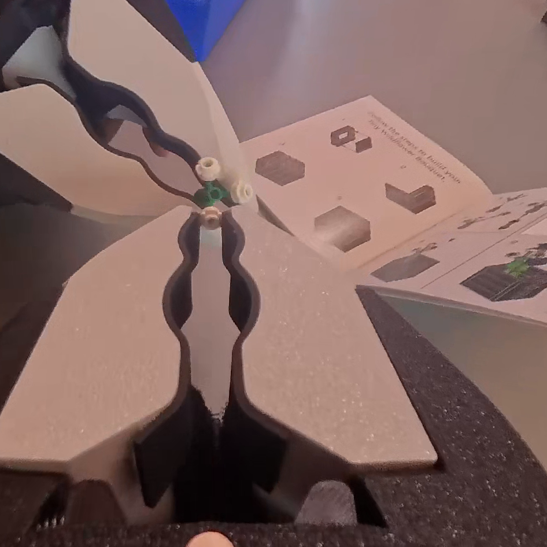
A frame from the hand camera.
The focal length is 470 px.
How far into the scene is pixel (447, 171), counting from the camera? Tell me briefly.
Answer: The camera is separated from pixel (447, 171) by 280mm.
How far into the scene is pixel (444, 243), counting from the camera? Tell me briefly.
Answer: The camera is separated from pixel (444, 243) by 221mm.
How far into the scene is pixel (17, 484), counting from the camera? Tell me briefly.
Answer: The camera is separated from pixel (17, 484) by 60mm.
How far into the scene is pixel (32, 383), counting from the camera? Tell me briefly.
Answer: The camera is separated from pixel (32, 383) by 72mm.
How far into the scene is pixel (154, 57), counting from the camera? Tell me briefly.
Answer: The camera is separated from pixel (154, 57) by 143mm.
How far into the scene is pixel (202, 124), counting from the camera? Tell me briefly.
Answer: The camera is separated from pixel (202, 124) by 148mm.
